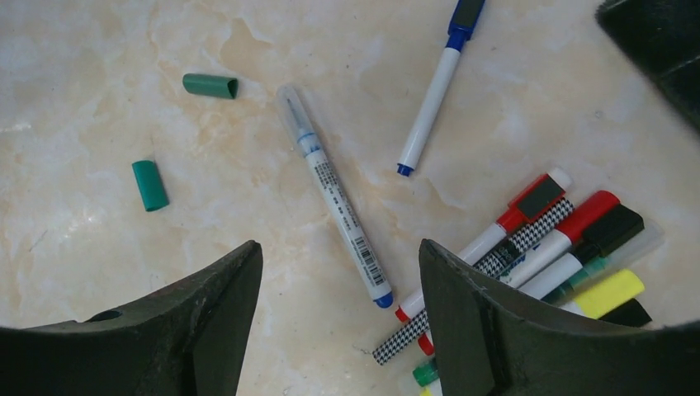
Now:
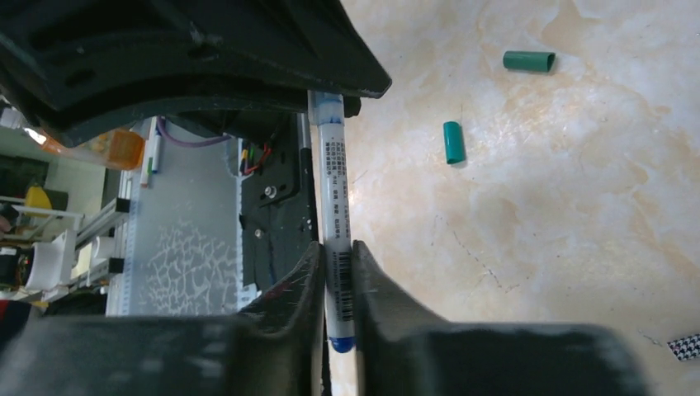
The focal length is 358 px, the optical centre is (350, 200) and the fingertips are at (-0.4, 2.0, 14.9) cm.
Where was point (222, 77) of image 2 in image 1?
out of view
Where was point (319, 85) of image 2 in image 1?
out of view
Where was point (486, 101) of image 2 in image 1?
[178, 131]
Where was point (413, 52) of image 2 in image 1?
[76, 67]
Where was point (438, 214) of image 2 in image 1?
[153, 273]
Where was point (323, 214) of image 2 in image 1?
out of view
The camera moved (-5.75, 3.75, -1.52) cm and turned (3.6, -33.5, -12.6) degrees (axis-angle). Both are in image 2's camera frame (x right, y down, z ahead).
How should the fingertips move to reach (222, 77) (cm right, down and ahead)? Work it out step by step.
Same point in image 1: out of view, so can't triangulate
Estimated depth ≈ 13.9 cm
Right of the camera = (x - centre x) · depth / focal length = (222 - 350) · 13.9 / 358 = -5.0 cm
Down from the camera = (y - centre y) · depth / focal length = (77 - 200) · 13.9 / 358 = -4.8 cm
From the fingertips = (right, down, depth) - fingertips = (-5.0, -4.8, 13.9) - (-0.4, 2.0, 14.9) = (-4.6, -6.8, -1.0) cm
Between the fingers? no
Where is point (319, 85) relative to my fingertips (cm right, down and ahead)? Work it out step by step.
Same point in image 1: out of view, so can't triangulate
Estimated depth ≈ 13.7 cm
Right of the camera = (x - centre x) · depth / focal length = (319 - 350) · 13.7 / 358 = -1.2 cm
Down from the camera = (y - centre y) · depth / focal length = (85 - 200) · 13.7 / 358 = -4.4 cm
From the fingertips = (right, down, depth) - fingertips = (-1.2, -4.4, 13.7) - (-0.4, 2.0, 14.9) = (-0.8, -6.4, -1.2) cm
Between the fingers? no
